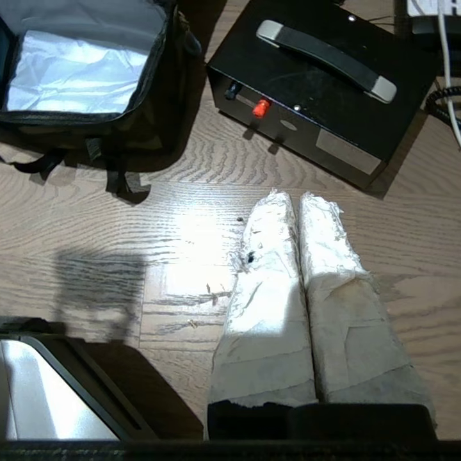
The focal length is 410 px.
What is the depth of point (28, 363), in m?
0.382
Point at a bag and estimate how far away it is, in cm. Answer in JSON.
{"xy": [58, 131], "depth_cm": 55.2}
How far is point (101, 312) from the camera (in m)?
0.650
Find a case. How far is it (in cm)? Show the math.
Pixel: (325, 97)
Edges: (231, 29), (409, 127)
Size in the image = sqrt((409 - 231)**2 + (127 - 29)**2) = 203 px
Physical size ~ 27.7 cm
Distance from the camera = focal length * physical size / size in the image = 410 * 27.7 / 203 = 55.9 cm
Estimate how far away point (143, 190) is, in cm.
68.1
